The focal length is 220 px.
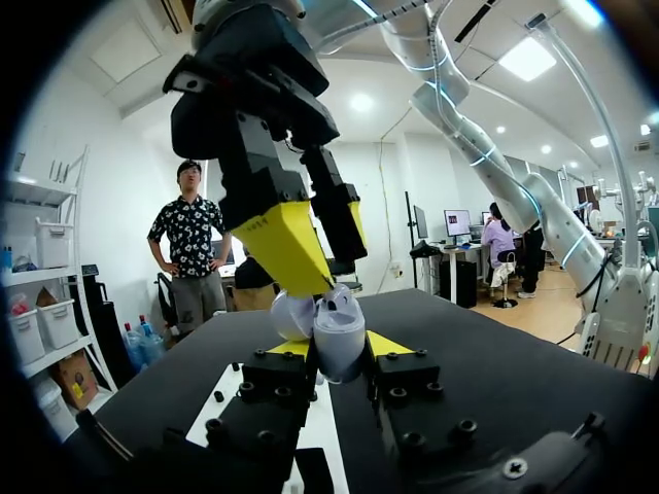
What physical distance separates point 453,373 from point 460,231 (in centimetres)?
256.8

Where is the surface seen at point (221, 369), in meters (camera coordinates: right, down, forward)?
(-0.192, 0.194, 0.278)

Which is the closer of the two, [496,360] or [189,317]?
[496,360]

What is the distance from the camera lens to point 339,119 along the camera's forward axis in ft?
7.687

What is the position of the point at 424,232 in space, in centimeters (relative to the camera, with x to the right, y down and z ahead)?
(94.3, -21.2, 227.4)

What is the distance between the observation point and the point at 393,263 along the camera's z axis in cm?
300.7

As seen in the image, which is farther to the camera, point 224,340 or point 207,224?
point 207,224

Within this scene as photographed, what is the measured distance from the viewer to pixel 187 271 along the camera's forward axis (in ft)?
3.575

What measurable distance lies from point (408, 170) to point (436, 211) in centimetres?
70.2

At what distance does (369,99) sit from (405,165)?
1202mm

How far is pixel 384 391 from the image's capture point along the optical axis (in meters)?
0.067

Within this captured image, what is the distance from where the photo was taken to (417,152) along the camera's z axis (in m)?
2.766

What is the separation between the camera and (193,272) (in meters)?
1.109

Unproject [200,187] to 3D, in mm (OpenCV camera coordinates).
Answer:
(-2075, -945, 2653)

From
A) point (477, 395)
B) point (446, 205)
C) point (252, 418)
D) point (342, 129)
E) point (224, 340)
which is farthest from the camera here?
point (446, 205)

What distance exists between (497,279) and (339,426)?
7.656 ft

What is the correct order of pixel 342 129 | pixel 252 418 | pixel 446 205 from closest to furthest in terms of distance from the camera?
pixel 252 418
pixel 342 129
pixel 446 205

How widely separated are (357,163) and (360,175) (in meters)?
0.196

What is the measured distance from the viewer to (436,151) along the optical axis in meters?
2.795

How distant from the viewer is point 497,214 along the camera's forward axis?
177.7 centimetres

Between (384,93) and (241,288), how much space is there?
232.6cm

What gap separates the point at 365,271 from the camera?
116.74 inches
